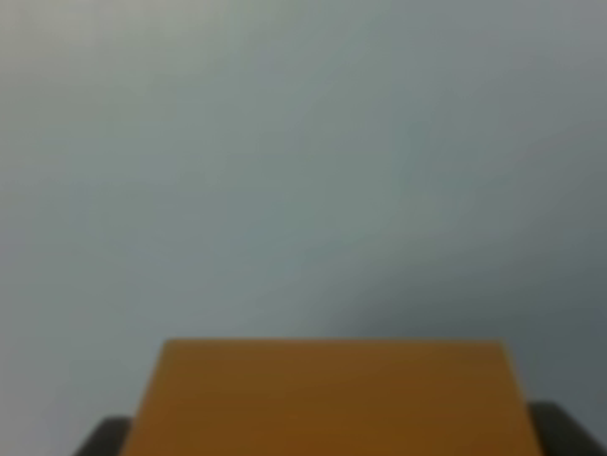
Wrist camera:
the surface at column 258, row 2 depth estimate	21.2 cm
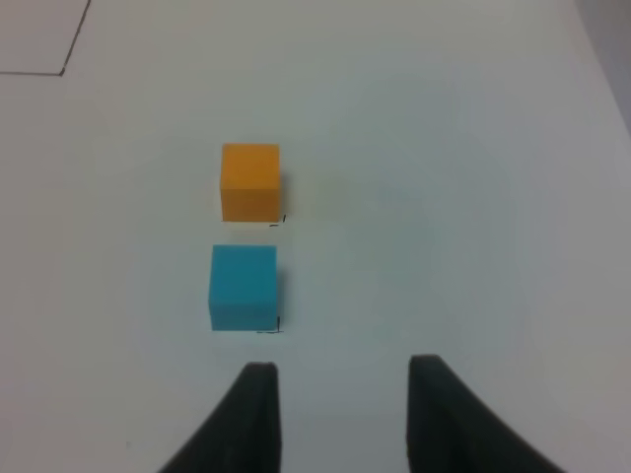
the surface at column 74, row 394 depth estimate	35.2 cm
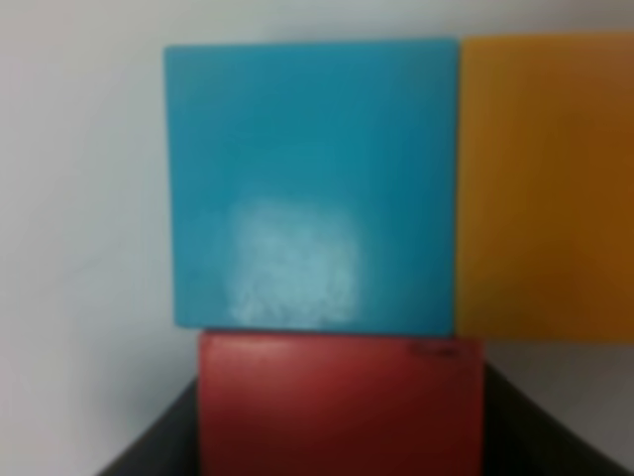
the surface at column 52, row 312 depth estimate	13.0 cm
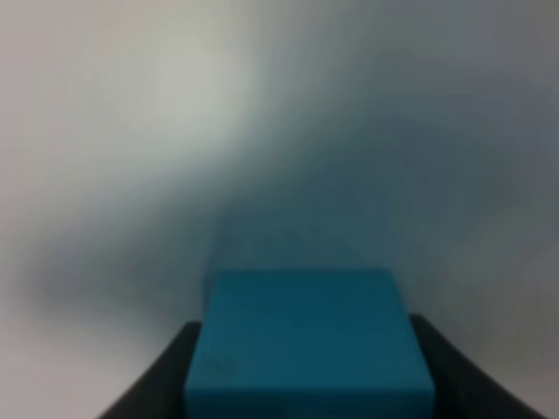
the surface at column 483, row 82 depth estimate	10.8 cm
